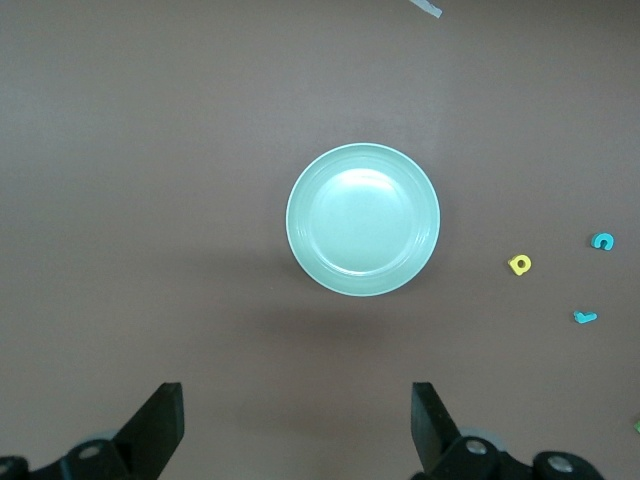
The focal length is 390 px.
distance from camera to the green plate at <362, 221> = 516 mm
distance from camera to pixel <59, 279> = 549 mm
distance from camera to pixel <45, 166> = 527 mm
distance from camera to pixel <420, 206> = 503 mm
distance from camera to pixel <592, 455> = 557 mm
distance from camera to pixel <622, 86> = 486 mm
